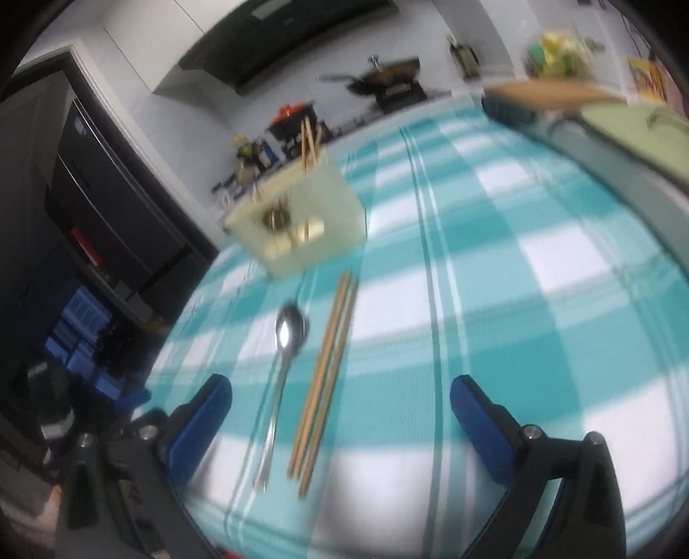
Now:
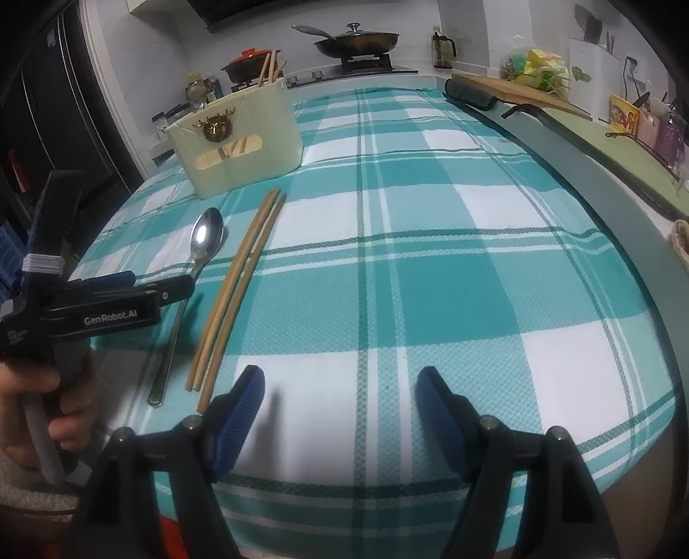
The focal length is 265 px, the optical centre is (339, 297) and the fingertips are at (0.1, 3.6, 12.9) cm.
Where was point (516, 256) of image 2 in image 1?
[584, 325]
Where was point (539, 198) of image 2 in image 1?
[602, 233]
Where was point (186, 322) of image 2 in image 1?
[281, 414]
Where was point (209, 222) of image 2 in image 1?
[290, 320]
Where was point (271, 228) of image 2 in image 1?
[349, 321]
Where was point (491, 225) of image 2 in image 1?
[557, 284]
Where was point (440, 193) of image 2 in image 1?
[506, 256]
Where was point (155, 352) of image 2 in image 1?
[255, 442]
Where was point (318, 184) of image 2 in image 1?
[387, 264]
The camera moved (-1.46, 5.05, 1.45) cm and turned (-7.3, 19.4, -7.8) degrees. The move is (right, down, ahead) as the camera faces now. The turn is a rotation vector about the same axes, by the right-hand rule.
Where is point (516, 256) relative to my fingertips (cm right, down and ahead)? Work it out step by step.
Match in image 1: (584, 325)
Lens distortion: too large to triangulate
Depth by eye ~ 16.8 cm
Right of the camera ~ 13.6 cm
Down from the camera ~ -3.1 cm
Offset = (right, down, depth) - fingertips = (13.6, -3.1, 16.8) - (0.1, 3.6, 12.9) = (13.5, -6.7, 3.9) cm
Between the fingers? no
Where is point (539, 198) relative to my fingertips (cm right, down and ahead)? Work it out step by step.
Match in image 1: (602, 233)
Lens distortion: too large to triangulate
Depth by eye ~ 20.7 cm
Right of the camera ~ 21.2 cm
Down from the camera ~ -10.5 cm
Offset = (right, down, depth) - fingertips = (21.2, -10.5, 20.7) - (0.1, 3.6, 12.9) = (21.1, -14.1, 7.8) cm
Between the fingers? no
